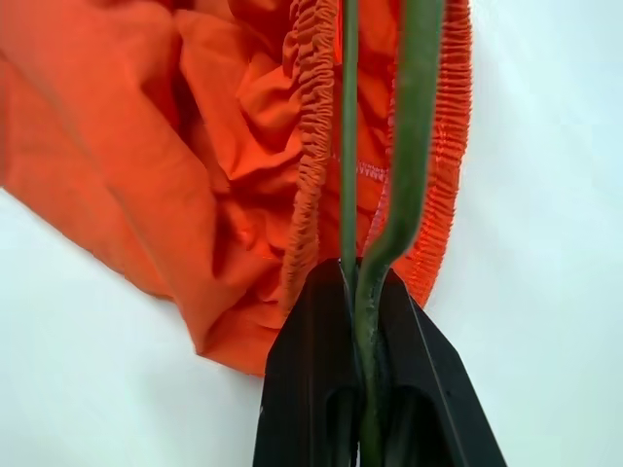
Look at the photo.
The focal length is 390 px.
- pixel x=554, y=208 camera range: 224 mm
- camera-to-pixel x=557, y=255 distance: 214 mm
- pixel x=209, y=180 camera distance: 130 mm
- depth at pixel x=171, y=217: 118 mm
